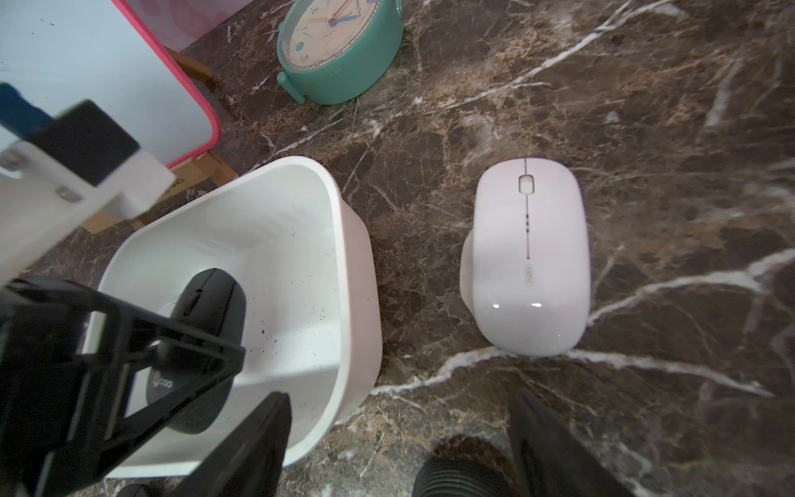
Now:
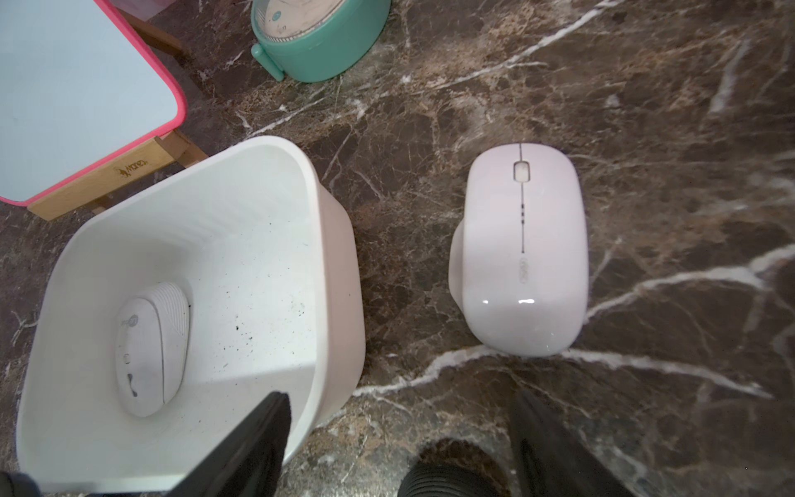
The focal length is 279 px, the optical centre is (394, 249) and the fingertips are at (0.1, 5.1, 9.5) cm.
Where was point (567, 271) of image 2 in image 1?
[570, 276]
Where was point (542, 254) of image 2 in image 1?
[546, 259]
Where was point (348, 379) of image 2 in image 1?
[366, 379]
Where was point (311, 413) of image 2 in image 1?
[333, 411]
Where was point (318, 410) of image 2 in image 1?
[339, 408]
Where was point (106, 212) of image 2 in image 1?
[148, 226]
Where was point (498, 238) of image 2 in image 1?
[505, 245]
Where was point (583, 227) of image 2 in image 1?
[585, 235]
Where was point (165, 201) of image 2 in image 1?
[199, 215]
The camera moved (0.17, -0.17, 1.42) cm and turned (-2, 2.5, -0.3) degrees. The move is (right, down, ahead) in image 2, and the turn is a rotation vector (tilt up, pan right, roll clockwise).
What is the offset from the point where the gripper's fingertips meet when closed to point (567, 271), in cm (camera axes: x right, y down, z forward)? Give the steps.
Match in image 1: (570, 276)
Lens distortion: small
Corrected for the turn = (570, 276) rotated by (2, -2.5, 0.3) degrees = (553, 266)
Disparity in x = 553 − 567 = -14 px
Pixels from centre = 553 − 394 = 159 px
Depth = (focal length × move right − pixels from centre × move ahead) / disparity = (279 × 0.17 − 159 × 1.42) / (-14) = (47.43 − 225.78) / (-14) = -178.35 / (-14) = 12.7 cm
Right of the camera = (x − centre x) × depth / focal length = (567 − 394) × 12.7 / 279 = 7.9 cm
Down from the camera = (y − centre y) × depth / focal length = (271 − 249) × 12.7 / 279 = 1.0 cm
From the fingertips = (right, down, depth) − fingertips = (7.9, 1.0, 12.7) − (0.1, 5.1, 9.5) = (7.8, -4.1, 3.2) cm
Between the fingers? no
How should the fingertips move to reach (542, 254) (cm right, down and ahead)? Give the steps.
Match in image 1: (546, 259)
Lens distortion: small
Corrected for the turn = (546, 259) rotated by (2, -2.5, 0.3) degrees = (530, 250)
Disparity in x = 530 − 542 = -12 px
Pixels from centre = 530 − 394 = 136 px
Depth = (focal length × move right − pixels from centre × move ahead) / disparity = (279 × 0.17 − 136 × 1.42) / (-12) = (47.43 − 193.12) / (-12) = -145.69 / (-12) = 12.1 cm
Right of the camera = (x − centre x) × depth / focal length = (542 − 394) × 12.1 / 279 = 6.4 cm
Down from the camera = (y − centre y) × depth / focal length = (254 − 249) × 12.1 / 279 = 0.2 cm
From the fingertips = (right, down, depth) − fingertips = (6.4, 0.2, 12.1) − (0.1, 5.1, 9.5) = (6.3, -4.9, 2.6) cm
Between the fingers? no
